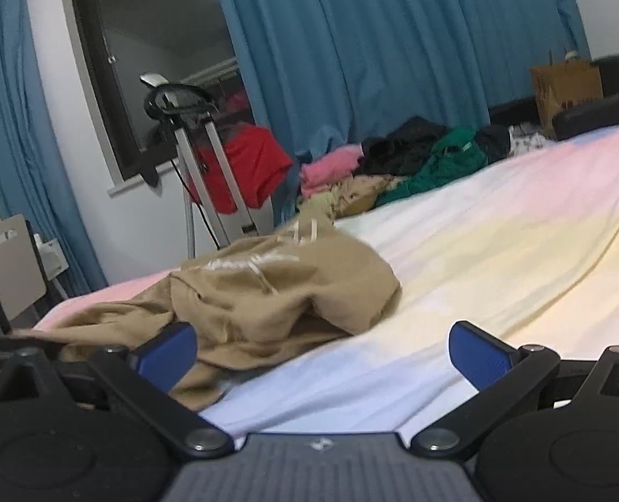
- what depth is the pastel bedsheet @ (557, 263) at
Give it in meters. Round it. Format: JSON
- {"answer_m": 0.3}
